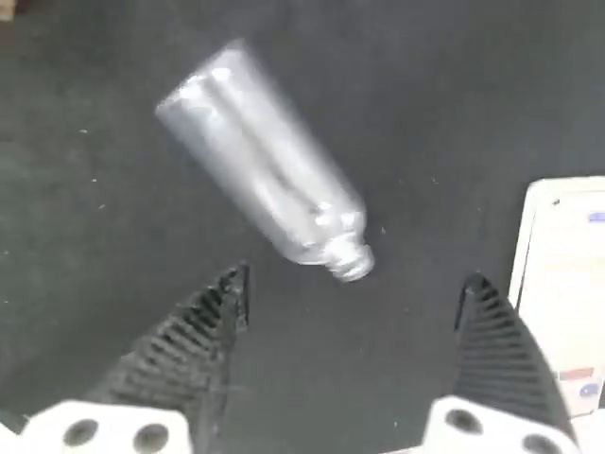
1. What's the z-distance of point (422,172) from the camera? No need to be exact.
about 21 cm
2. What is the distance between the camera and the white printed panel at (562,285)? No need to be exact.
about 24 cm
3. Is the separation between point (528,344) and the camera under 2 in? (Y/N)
N
